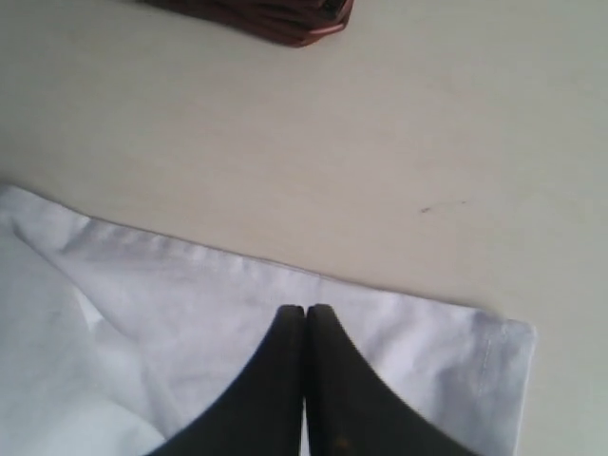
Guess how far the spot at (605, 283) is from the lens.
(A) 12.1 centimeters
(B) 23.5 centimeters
B
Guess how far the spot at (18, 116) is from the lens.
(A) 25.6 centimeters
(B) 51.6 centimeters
A
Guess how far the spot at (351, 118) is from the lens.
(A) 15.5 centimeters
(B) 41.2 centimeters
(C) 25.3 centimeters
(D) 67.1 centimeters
C
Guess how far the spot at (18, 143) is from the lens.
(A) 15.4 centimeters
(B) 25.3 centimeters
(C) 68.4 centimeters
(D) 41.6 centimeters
B
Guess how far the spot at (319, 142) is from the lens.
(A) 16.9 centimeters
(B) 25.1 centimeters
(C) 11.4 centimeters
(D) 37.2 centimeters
B
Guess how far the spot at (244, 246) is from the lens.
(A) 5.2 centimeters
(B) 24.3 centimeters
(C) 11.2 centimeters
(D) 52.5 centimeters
B
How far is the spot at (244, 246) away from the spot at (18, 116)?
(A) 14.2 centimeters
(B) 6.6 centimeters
A
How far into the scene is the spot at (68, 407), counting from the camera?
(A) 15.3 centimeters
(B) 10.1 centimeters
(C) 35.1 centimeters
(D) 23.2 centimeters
D
